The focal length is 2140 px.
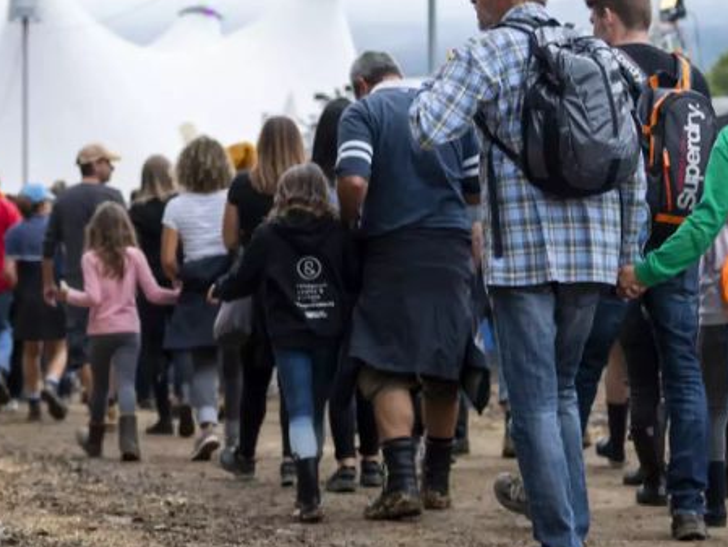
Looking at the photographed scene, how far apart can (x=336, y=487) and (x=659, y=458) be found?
1.45 m

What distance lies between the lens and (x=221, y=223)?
1116 cm

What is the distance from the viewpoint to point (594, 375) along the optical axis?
841 centimetres

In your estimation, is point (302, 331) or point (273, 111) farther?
point (273, 111)

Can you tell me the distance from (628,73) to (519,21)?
1.60 ft

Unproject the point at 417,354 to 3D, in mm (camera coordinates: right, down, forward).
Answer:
(206, 314, 8290)

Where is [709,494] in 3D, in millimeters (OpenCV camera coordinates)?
(1313, 840, 8226)

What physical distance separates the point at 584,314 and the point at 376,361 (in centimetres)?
184

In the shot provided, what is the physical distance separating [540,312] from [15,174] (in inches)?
1770

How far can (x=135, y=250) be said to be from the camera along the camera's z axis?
11.9 m

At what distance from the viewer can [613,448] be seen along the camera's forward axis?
10.6 metres

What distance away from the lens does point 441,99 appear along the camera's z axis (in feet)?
20.7

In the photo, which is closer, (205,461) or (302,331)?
(302,331)

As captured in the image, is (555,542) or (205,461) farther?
(205,461)

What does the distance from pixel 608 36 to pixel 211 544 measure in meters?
2.40

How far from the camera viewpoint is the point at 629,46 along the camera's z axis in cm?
782

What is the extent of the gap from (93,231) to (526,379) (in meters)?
5.77

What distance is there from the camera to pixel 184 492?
9.60 metres

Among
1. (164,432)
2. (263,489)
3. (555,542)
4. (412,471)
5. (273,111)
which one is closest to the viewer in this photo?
(555,542)

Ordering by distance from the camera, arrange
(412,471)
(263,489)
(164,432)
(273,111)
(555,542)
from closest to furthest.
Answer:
(555,542) < (412,471) < (263,489) < (164,432) < (273,111)

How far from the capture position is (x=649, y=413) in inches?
336

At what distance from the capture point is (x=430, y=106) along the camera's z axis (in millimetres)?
6297

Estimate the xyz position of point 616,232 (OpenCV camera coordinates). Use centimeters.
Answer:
(77, -12, 659)
